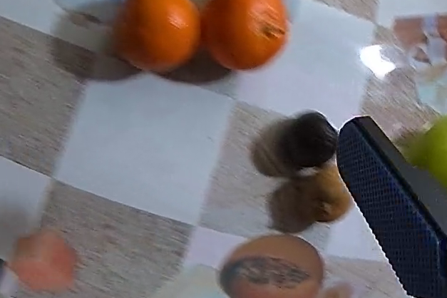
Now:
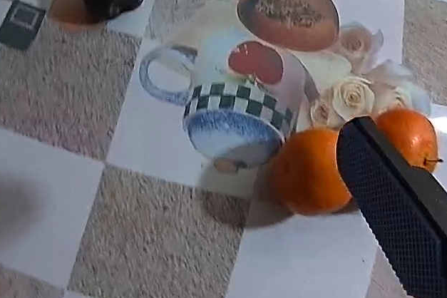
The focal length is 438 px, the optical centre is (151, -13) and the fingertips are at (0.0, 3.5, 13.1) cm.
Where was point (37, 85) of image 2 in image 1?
out of view
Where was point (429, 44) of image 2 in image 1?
out of view
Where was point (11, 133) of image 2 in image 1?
out of view
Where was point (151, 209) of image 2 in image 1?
[6, 50]
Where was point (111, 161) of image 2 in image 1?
out of view
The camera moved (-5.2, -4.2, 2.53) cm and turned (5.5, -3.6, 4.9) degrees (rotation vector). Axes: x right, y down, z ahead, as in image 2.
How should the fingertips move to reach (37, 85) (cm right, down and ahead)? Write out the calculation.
In image 1: out of view, so can't triangulate
Depth by eye ≈ 19.8 cm
Right of the camera ≈ -5.4 cm
Down from the camera ≈ 4.6 cm
Offset = (right, down, depth) − fingertips = (-5.4, 4.6, 19.8) − (0.0, 3.5, 13.1) = (-5.4, 1.1, 6.7) cm
Between the fingers? no
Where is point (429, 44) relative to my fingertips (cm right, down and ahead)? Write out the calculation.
In image 1: out of view, so can't triangulate
Depth by eye ≈ 20.0 cm
Right of the camera ≈ 15.0 cm
Down from the camera ≈ 3.0 cm
Offset = (right, down, depth) − fingertips = (15.0, 3.0, 20.0) − (0.0, 3.5, 13.1) = (15.0, -0.5, 6.9) cm
Between the fingers? no
